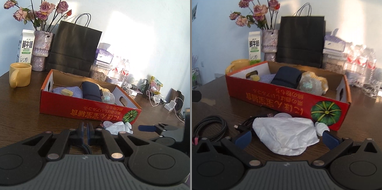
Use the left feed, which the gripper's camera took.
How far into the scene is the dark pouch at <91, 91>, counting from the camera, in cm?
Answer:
roughly 36.6cm
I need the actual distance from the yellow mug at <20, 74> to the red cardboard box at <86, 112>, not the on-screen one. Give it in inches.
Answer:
roughly 10.9in
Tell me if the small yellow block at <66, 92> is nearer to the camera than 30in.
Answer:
yes
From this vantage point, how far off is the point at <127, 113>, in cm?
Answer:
roughly 34.5cm
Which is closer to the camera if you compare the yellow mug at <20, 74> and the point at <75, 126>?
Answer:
the point at <75, 126>
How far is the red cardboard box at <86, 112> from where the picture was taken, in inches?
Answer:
roughly 12.0in
